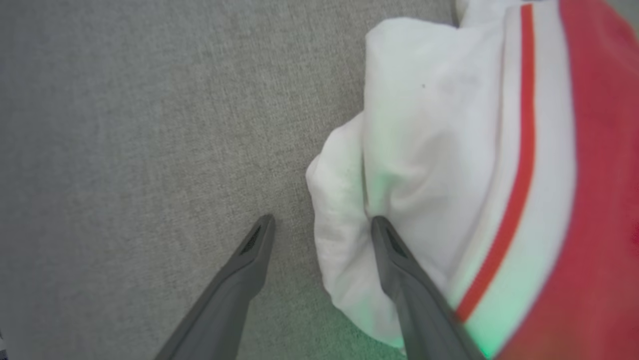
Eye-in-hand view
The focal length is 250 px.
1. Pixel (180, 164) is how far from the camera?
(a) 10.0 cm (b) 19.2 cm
(a) 10.0 cm
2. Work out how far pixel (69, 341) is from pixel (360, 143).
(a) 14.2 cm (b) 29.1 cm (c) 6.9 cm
(a) 14.2 cm
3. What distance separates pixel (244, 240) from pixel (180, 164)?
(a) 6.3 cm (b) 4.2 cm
(b) 4.2 cm
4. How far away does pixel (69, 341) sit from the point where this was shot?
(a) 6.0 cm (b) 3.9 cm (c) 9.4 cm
(c) 9.4 cm
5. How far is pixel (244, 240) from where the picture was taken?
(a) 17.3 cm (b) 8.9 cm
(b) 8.9 cm
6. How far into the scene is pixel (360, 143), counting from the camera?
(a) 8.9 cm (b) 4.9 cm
(a) 8.9 cm
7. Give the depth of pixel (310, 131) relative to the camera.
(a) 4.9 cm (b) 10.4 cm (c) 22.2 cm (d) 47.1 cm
(b) 10.4 cm
